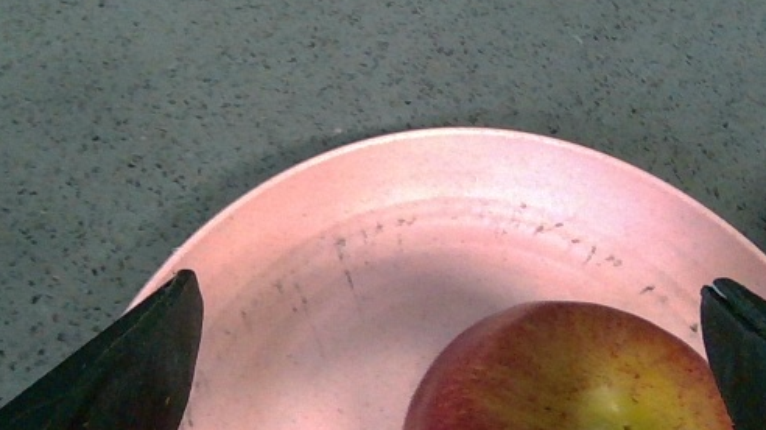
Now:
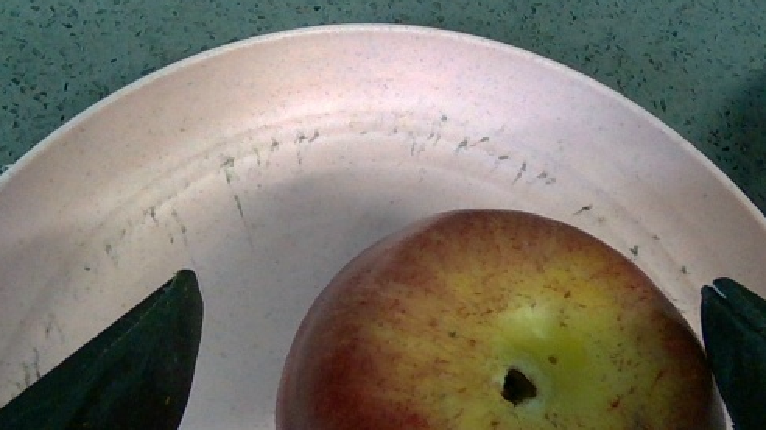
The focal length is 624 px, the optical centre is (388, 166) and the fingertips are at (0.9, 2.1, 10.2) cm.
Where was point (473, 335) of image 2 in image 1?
[563, 409]
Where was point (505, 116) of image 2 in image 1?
[576, 204]
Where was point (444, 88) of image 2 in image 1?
[524, 180]
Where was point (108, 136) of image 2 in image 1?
[248, 222]
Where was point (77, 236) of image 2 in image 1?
[220, 304]
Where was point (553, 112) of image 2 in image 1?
[619, 203]
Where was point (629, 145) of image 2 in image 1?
[688, 234]
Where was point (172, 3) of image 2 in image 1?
[284, 98]
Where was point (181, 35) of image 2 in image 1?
[293, 125]
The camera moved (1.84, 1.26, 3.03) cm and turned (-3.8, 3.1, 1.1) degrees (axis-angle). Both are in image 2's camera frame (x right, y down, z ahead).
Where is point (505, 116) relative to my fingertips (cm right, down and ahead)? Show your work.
Same point in image 1: (576, 204)
Lens distortion: small
Corrected for the turn = (576, 204) rotated by (3.8, -3.1, -1.1) degrees = (540, 159)
Parallax in y = 159 - 116 = 43 px
Pixels from centre = 159 - 166 = -7 px
Depth = (focal length · move down - pixels from centre · move ahead) / parallax = (624 · 1.26 - (-7) · 3.03) / 43 = (786.24 - (-21.21)) / 43 = 807.45 / 43 = 18.8 cm
Right of the camera = (x - centre x) · depth / focal length = (505 - 388) · 18.8 / 624 = 3.5 cm
Down from the camera = (y - centre y) · depth / focal length = (116 - 166) · 18.8 / 624 = -1.5 cm
Offset = (right, down, depth) - fingertips = (3.5, -1.5, 18.8) - (0.9, 2.1, 10.2) = (2.6, -3.6, 8.6) cm
Between the fingers? no
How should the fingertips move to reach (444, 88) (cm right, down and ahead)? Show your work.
Same point in image 1: (524, 180)
Lens distortion: small
Corrected for the turn = (524, 180) rotated by (3.8, -3.1, -1.1) degrees = (489, 136)
Parallax in y = 136 - 88 = 48 px
Pixels from centre = 136 - 166 = -30 px
Depth = (focal length · move down - pixels from centre · move ahead) / parallax = (624 · 1.26 - (-30) · 3.03) / 48 = (786.24 - (-90.9)) / 48 = 877.14 / 48 = 18.3 cm
Right of the camera = (x - centre x) · depth / focal length = (444 - 388) · 18.3 / 624 = 1.6 cm
Down from the camera = (y - centre y) · depth / focal length = (88 - 166) · 18.3 / 624 = -2.3 cm
Offset = (right, down, depth) - fingertips = (1.6, -2.3, 18.3) - (0.9, 2.1, 10.2) = (0.7, -4.4, 8.1) cm
Between the fingers? no
